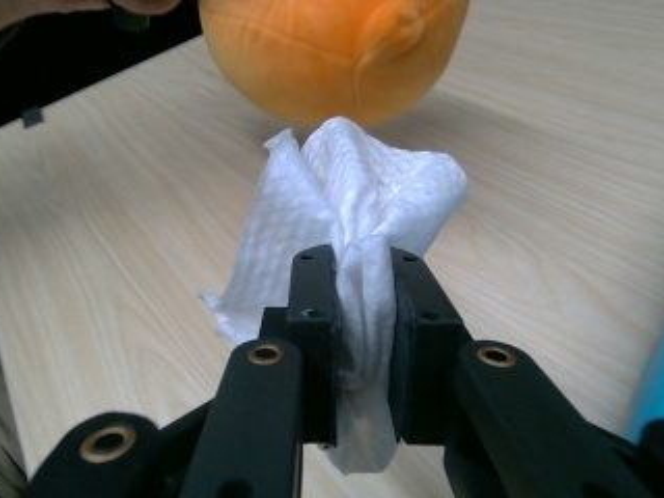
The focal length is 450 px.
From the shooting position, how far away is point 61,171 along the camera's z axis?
385 mm

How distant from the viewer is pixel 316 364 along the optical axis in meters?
0.074

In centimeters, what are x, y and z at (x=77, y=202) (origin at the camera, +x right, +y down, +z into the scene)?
(-20.1, -3.7, 34.5)

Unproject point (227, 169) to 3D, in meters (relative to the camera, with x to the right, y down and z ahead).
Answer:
(-0.081, -0.061, 0.343)

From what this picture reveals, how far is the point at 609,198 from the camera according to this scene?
0.260 m

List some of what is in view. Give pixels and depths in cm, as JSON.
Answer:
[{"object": "crumpled white wet wipe", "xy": [357, 225], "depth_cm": 10.7}]

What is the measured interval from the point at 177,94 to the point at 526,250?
375mm

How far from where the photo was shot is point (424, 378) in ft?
0.244

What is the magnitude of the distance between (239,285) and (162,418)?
0.115m

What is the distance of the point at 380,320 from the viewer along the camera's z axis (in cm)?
8.6

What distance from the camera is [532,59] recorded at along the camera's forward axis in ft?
1.258

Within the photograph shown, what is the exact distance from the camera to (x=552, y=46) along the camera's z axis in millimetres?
395

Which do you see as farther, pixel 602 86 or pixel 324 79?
pixel 602 86

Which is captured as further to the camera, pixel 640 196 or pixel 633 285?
pixel 640 196

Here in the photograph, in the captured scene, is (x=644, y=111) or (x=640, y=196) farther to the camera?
(x=644, y=111)

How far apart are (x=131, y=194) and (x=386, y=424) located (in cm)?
31.0

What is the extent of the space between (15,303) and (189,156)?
0.166m

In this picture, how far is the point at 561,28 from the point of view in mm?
416
